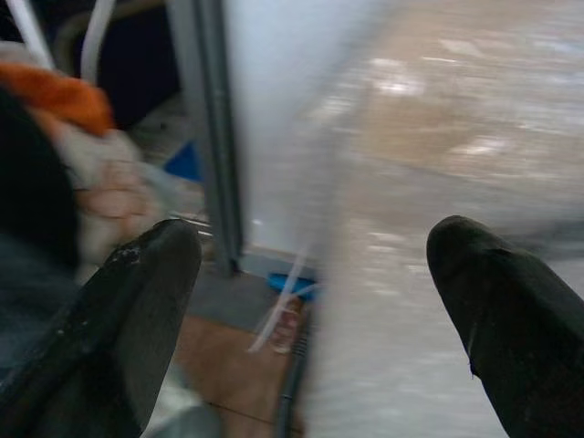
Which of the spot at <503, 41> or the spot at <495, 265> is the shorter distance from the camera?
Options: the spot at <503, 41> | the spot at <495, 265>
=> the spot at <495, 265>
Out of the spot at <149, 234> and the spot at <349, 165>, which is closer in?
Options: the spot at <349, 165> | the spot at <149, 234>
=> the spot at <149, 234>
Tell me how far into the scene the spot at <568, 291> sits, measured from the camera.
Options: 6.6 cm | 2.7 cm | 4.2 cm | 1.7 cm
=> 6.6 cm
